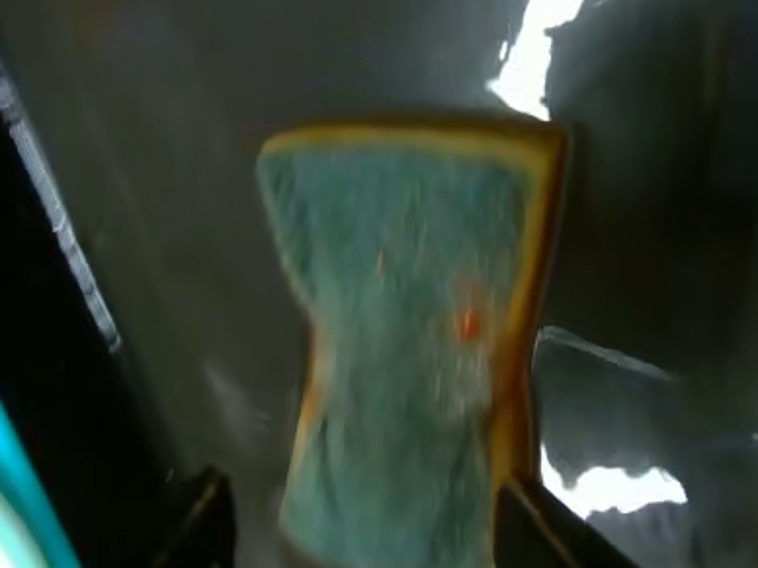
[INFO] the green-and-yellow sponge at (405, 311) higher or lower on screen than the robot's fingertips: higher
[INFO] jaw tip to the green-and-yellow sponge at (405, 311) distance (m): 0.04
